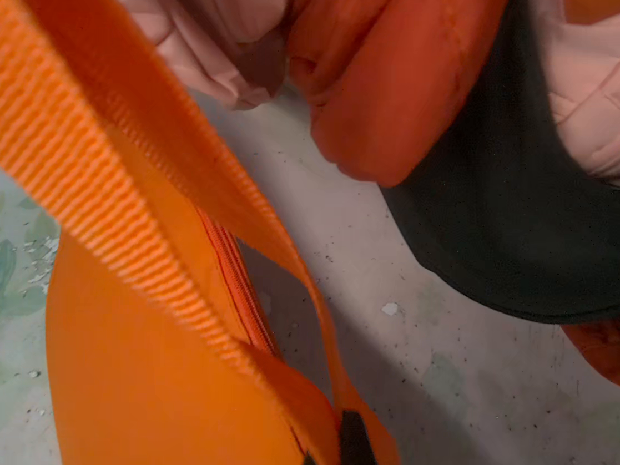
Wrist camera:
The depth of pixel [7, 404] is 28cm.
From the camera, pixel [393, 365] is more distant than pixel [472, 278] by 5cm.
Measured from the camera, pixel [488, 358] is 27cm away.
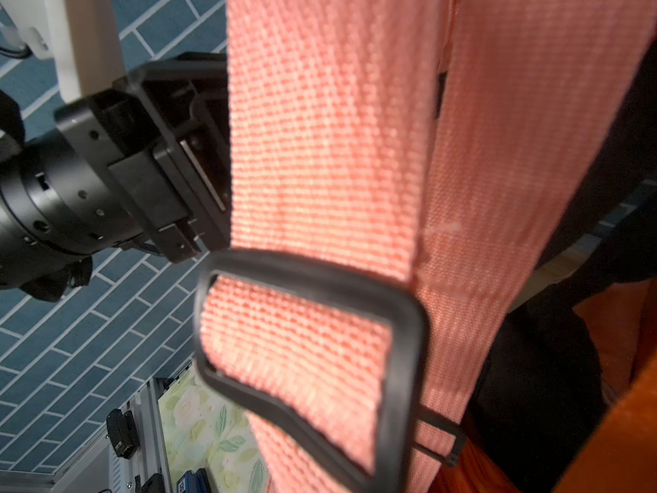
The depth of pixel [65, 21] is 10cm.
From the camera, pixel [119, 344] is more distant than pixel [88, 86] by 46cm.
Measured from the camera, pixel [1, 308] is 43cm away.
